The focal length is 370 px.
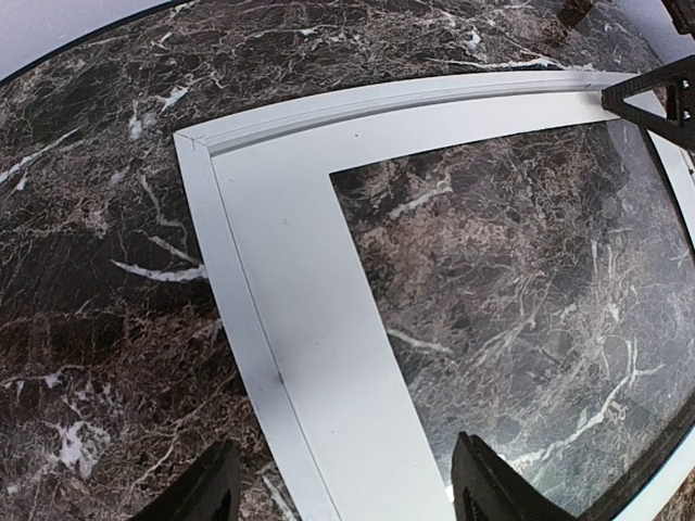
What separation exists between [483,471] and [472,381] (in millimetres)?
110

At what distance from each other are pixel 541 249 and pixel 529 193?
0.04 meters

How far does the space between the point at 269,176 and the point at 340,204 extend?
1.48 inches

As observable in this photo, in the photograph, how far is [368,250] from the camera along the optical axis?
0.18m

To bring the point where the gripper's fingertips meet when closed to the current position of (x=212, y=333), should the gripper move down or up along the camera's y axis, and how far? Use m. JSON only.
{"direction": "up", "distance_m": 0.022}

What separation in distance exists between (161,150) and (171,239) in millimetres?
51

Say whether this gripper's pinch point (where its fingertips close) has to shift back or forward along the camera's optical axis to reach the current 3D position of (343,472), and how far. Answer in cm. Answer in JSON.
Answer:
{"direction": "forward", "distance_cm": 5.2}

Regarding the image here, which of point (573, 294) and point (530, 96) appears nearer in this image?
point (573, 294)

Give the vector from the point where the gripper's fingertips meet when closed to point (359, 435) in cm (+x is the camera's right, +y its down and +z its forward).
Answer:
(0.7, 2.2, 5.9)

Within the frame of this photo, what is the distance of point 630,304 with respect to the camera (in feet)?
0.67

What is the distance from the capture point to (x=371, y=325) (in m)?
0.17

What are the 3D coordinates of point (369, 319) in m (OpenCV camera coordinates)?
(0.015, 0.027, 0.171)

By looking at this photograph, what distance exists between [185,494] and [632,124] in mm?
404

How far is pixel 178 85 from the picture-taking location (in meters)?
0.19

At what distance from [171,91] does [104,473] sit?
205mm

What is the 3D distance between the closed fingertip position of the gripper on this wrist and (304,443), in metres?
0.06

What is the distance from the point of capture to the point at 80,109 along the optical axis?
0.17 m

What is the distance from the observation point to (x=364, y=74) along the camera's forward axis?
20.8 centimetres

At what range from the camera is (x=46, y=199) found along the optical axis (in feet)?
0.52

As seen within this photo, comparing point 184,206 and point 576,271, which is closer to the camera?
point 184,206

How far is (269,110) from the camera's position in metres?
0.18

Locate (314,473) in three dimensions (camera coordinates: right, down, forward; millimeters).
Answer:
(-10, 89, 140)

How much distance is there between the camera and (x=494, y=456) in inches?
3.00

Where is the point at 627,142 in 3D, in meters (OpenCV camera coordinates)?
(0.252, -0.104, 0.246)

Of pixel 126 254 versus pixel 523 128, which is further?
pixel 523 128
